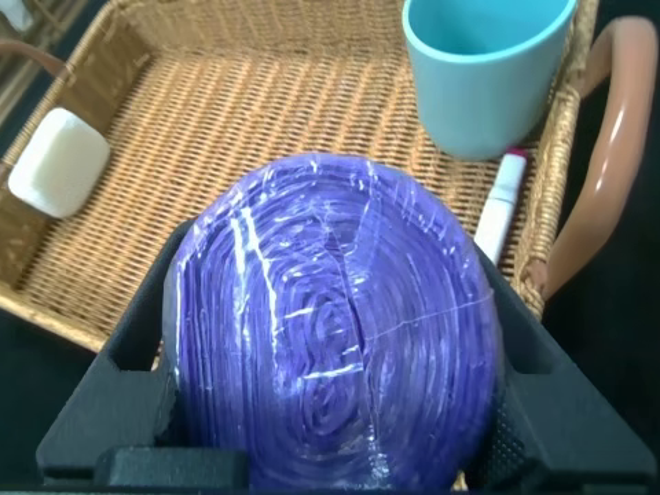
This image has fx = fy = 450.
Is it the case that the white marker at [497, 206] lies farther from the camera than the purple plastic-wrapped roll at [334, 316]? yep
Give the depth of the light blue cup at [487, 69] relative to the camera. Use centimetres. around 21.7 centimetres
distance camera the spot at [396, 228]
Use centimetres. around 9.3 centimetres
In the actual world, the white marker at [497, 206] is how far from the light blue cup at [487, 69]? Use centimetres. around 7.8 centimetres
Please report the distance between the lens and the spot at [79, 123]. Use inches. around 14.2 inches
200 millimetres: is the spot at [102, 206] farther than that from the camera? yep
